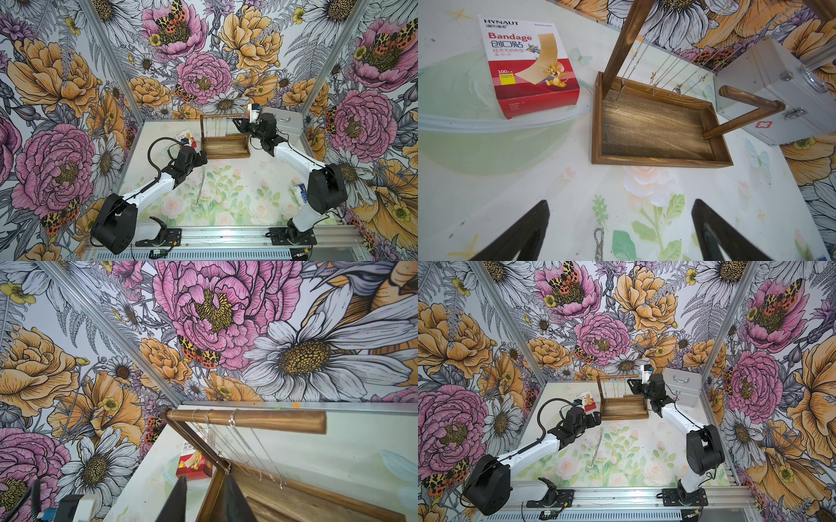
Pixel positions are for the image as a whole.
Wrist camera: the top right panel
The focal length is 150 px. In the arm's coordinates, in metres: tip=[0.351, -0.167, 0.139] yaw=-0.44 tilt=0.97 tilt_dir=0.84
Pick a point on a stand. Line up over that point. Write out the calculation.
Stand: pixel (662, 161)
Spot straight below the gripper: (585, 204)
Offset right in the picture ≈ 0.115 m
Offset up in the picture ≈ 0.059 m
Picture right, in the arm's axes = (cos(yaw), sin(yaw)) = (cos(-0.44), sin(-0.44)) = (0.905, -0.426)
Picture up, in the arm's axes = (-sin(yaw), cos(yaw)) = (0.426, 0.905)
Move = offset right * picture right + offset up * picture up = 0.115 * (0.905, -0.426) + 0.059 * (0.426, 0.905) = (0.129, 0.004) m
Target = tip + move = (0.351, -0.167) + (0.129, 0.004) = (0.480, -0.163) m
Length of the move = sqrt(0.129^2 + 0.004^2) = 0.129 m
Already lined up (within 0.02 m)? 0.129 >= 0.02, so no
